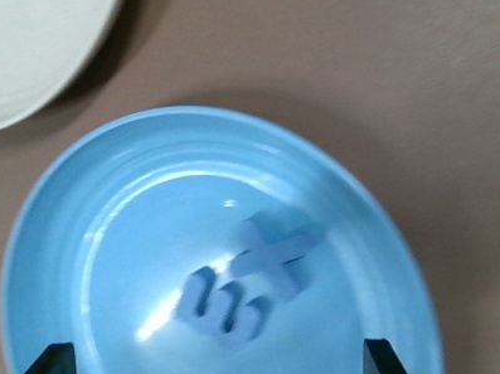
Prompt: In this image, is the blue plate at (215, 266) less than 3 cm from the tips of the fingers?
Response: No

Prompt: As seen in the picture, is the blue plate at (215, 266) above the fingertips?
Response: Yes

